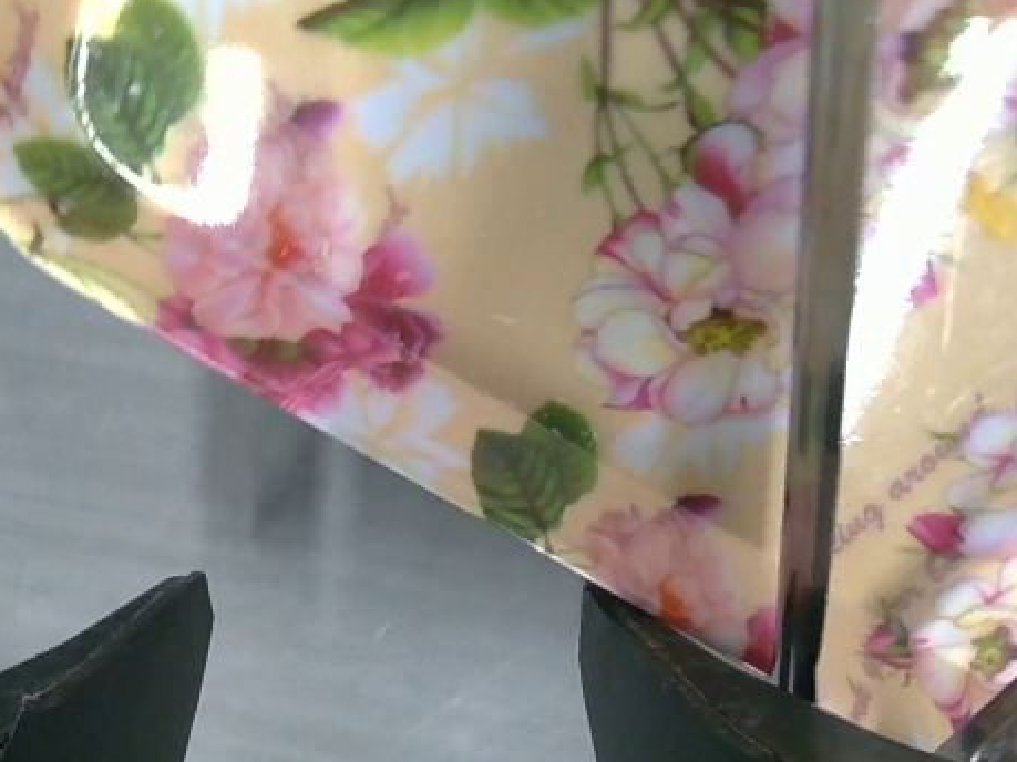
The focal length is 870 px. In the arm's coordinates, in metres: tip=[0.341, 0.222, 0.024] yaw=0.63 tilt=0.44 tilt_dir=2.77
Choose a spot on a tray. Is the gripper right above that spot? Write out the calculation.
Tray: pixel (470, 213)
Spot straight below the gripper: (401, 581)
Offset right in the image: about 0.009 m
Offset up in the image: about 0.064 m
Image right, in the arm's axes = (cos(yaw), sin(yaw)) = (cos(0.63), sin(0.63)) = (0.808, 0.589)
Image up, in the arm's axes = (-sin(yaw), cos(yaw)) = (-0.589, 0.808)
Move = offset right * image right + offset up * image up = 0.009 * (0.808, 0.589) + 0.064 * (-0.589, 0.808) = (-0.030, 0.057) m
New position = tip + move = (0.341, 0.222) + (-0.030, 0.057) = (0.311, 0.279) m
Length of the move = sqrt((-0.030)^2 + 0.057^2) = 0.064 m
Lined up (within 0.02 m)? 0.064 >= 0.02, so no
